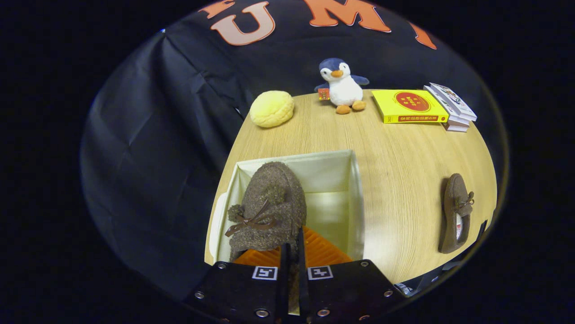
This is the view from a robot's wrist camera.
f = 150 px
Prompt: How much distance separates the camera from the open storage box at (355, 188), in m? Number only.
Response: 0.167

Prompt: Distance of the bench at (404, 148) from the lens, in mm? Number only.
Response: 323

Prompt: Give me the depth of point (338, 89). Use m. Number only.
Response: 0.401

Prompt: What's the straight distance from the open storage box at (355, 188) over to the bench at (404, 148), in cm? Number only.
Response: 29.9

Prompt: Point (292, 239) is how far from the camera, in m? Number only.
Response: 0.108

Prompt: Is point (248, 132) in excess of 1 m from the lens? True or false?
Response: False.

